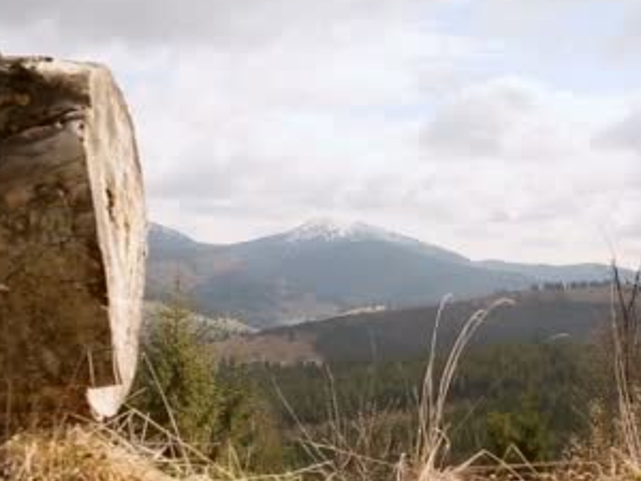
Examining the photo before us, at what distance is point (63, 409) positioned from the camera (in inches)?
269

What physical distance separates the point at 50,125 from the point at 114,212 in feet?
3.13

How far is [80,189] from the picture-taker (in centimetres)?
636

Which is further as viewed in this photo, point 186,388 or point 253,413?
point 253,413

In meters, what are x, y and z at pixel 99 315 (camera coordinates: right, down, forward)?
(-1.68, 0.57, 6.52)

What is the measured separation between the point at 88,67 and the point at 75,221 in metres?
1.37

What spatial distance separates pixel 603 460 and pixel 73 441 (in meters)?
3.86

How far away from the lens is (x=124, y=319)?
24.0 feet

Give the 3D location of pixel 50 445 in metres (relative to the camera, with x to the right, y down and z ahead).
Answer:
(-2.02, 1.53, 6.38)

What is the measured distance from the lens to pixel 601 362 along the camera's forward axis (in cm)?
4631

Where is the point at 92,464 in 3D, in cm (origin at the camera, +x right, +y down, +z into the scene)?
(-162, 160, 612)

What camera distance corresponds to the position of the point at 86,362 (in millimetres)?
6640

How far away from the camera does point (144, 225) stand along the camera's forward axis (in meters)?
8.41

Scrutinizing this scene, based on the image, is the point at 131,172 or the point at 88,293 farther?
the point at 131,172

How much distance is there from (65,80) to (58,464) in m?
2.94

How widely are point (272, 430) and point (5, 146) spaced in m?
33.2

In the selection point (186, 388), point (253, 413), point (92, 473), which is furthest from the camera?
point (253, 413)

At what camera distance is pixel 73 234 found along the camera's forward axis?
20.9ft

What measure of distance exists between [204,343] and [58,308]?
29.6 meters

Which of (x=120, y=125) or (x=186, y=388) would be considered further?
(x=186, y=388)

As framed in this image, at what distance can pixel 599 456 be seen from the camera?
671 cm

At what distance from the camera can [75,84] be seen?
673 cm

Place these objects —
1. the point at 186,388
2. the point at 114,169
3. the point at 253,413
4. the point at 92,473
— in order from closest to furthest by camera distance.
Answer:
the point at 92,473 < the point at 114,169 < the point at 186,388 < the point at 253,413
